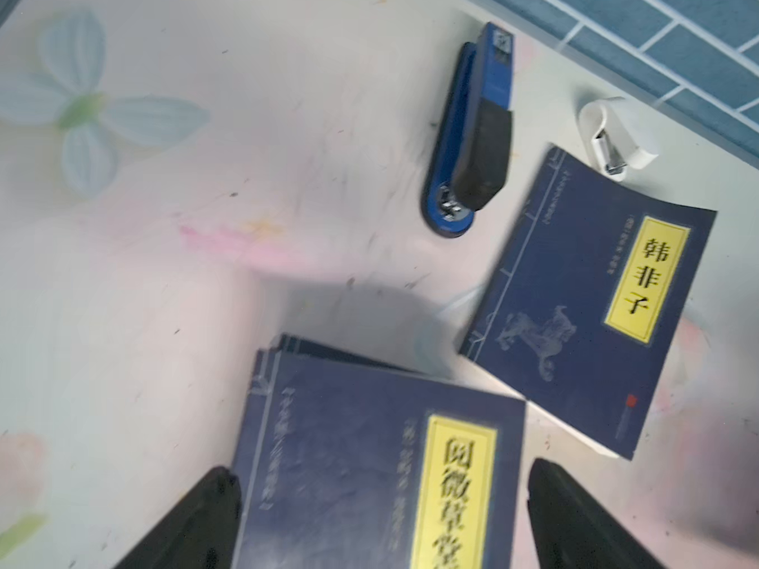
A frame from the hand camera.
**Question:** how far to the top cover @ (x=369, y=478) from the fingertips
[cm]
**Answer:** 9.5 cm, roughly.

